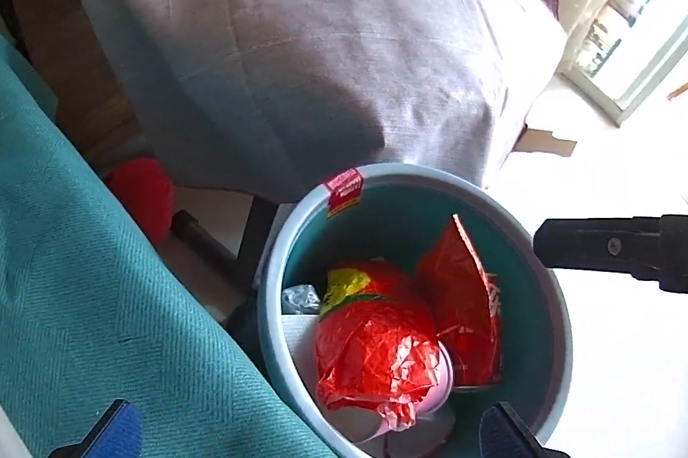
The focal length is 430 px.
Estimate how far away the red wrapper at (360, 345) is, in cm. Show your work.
True size ≈ 7.6 cm
Endpoints: (315, 345), (438, 345)
Size in pixels = 438 − 315 = 123 px
Depth = focal length × true size / size in pixels = 430 × 7.6 / 123 = 26.6 cm
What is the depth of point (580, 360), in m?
0.780
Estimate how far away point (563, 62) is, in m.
1.114
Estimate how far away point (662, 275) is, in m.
0.090
